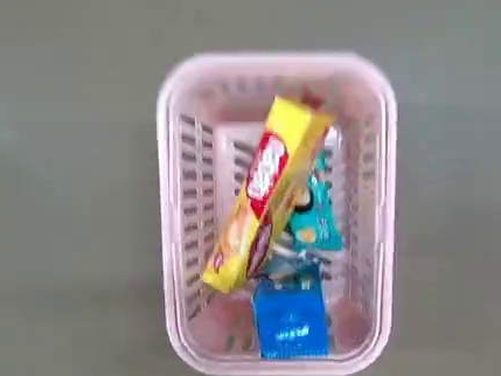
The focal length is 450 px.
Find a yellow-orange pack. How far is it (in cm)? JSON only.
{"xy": [294, 130], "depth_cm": 39.7}
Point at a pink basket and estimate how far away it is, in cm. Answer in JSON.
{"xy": [217, 95], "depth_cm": 43.4}
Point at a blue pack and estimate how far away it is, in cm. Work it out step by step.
Position in the image: (290, 305)
Edges: (284, 279), (297, 358)
Span in pixels = sqrt((297 - 284)^2 + (358 - 279)^2) = 80 px
True span ≈ 7.1 cm
Depth = focal length * true span / span in pixels = 450 * 7.1 / 80 = 39.9 cm
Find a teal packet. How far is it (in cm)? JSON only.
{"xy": [313, 229], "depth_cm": 50.3}
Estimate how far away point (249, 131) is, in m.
0.52
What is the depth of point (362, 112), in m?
0.43
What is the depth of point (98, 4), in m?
0.50
